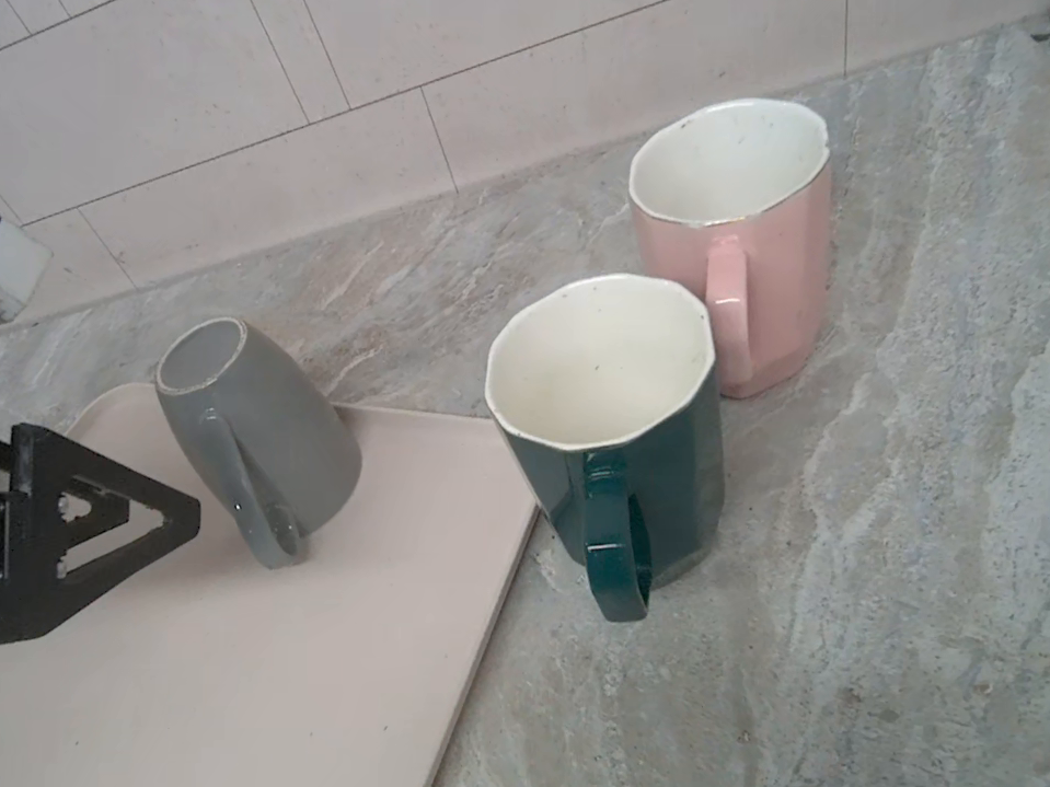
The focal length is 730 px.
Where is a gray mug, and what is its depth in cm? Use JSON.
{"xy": [266, 438], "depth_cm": 37.7}
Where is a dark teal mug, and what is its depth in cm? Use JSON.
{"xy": [601, 360], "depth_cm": 31.2}
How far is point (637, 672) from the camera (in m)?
0.310
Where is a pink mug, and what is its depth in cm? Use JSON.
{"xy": [733, 173], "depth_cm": 35.2}
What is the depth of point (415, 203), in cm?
63.3
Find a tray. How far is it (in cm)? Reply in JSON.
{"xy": [229, 716], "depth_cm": 36.1}
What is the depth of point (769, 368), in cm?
35.3
